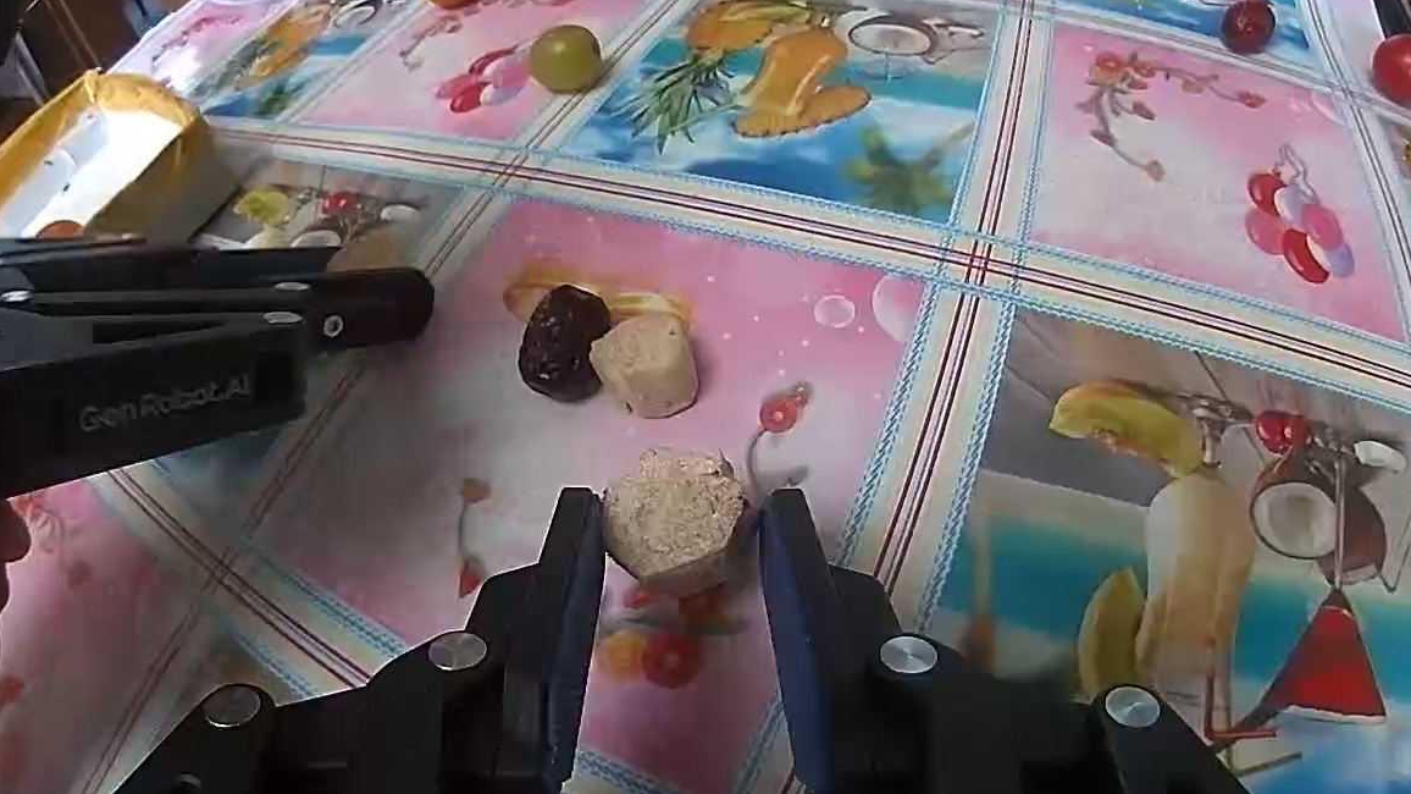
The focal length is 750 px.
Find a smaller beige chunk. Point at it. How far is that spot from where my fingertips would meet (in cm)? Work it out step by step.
Where the fingertips would meet: pixel (679, 523), depth ≈ 12.9 cm
Smaller beige chunk: pixel (641, 363), depth ≈ 16.0 cm
Ahead = object depth - fingertip depth = 16.0 - 12.9 = 3.1 cm
Right of the fingertips ≈ -0.8 cm
Down from the fingertips ≈ -2.6 cm
Total distance = sqrt(ahead^2 + right^2 + down^2) = sqrt(3.1^2 + (-0.8)^2 + (-2.6)^2) = 4.1 cm
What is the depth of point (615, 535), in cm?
11.4
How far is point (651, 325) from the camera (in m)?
0.17
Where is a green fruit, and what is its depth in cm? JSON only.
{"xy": [566, 60], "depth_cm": 25.0}
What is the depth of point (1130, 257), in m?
0.17
